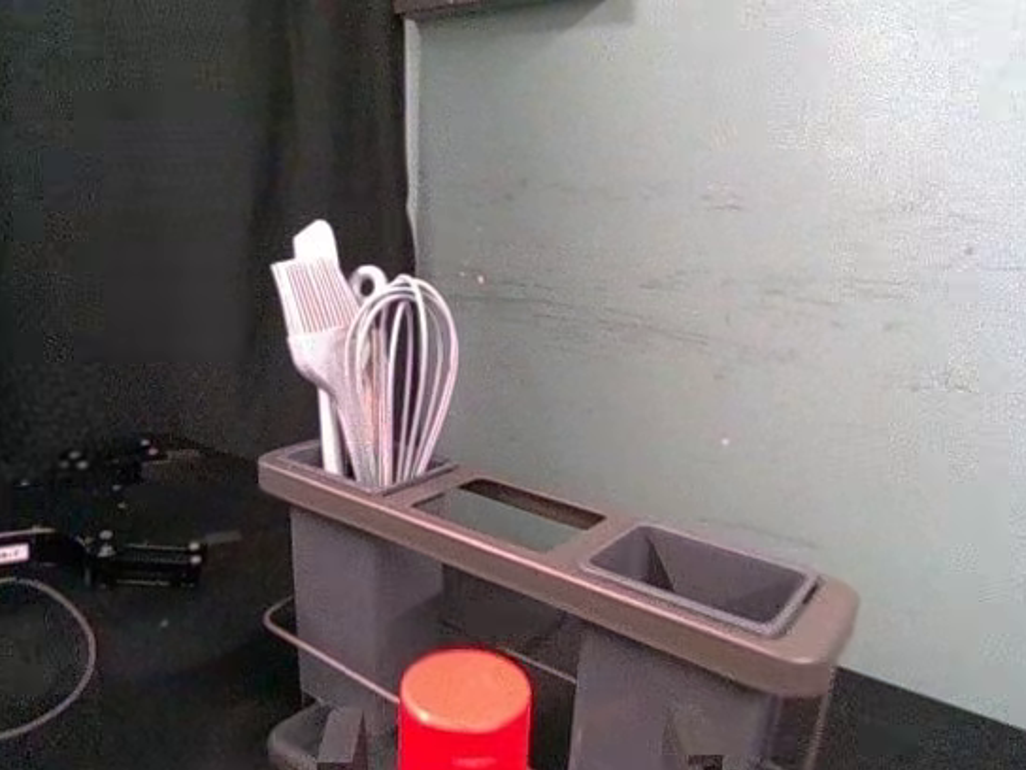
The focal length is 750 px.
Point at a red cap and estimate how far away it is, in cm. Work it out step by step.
Pixel: (463, 699)
Edges: (400, 731), (529, 731)
Size in the image = 529 − 400 = 129 px
Real size ≈ 2.7 cm
Depth = focal length × real size ÷ size in the image = 750 × 2.7 ÷ 129 = 15.7 cm
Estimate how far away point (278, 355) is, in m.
0.914
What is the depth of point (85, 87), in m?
0.710
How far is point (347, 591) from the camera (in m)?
0.320
